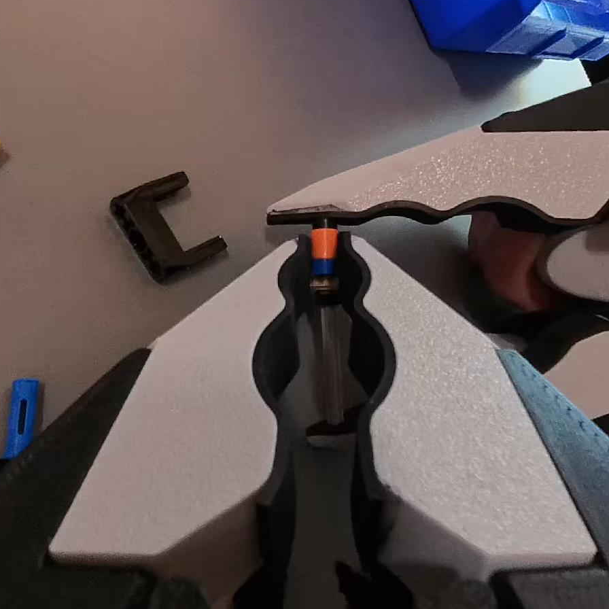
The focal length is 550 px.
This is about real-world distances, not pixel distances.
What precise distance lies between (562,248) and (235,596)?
0.136 metres

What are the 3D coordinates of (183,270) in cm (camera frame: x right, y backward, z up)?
(-3.2, -15.1, 1.0)

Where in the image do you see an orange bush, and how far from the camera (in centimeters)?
[322,239], 14.1 centimeters

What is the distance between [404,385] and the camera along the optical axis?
3.41 inches

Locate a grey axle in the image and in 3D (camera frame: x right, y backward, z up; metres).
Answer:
(331, 353), at (0.009, -0.155, -0.014)

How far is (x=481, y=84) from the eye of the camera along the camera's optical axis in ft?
1.044

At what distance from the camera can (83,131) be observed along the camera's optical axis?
0.144m

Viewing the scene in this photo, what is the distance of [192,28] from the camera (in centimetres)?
18.0

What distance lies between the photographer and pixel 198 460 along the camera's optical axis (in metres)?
0.076

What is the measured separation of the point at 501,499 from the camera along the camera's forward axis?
0.069m

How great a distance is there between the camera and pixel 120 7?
0.537ft

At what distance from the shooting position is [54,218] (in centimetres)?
13.3

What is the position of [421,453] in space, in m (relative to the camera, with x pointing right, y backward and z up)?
(0.017, -0.075, -0.020)

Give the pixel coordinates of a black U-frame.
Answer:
(162, 223)
